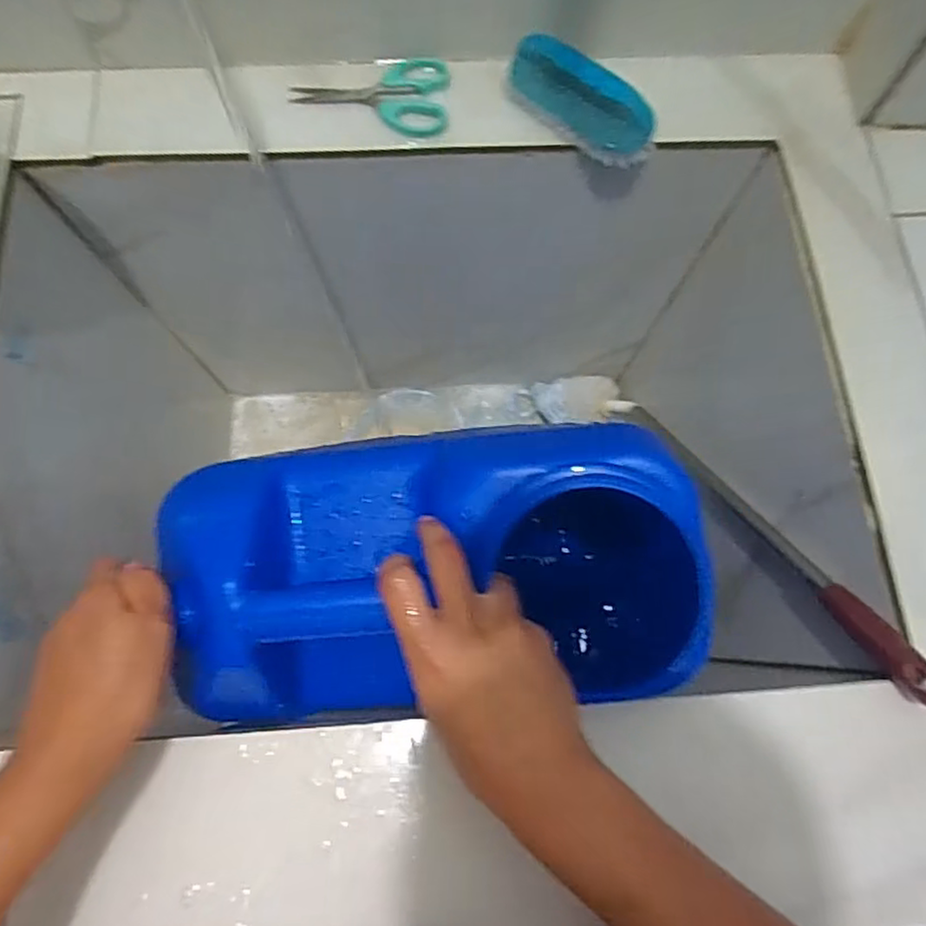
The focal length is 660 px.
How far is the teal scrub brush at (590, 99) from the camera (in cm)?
49.8
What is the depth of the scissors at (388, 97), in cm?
51.1
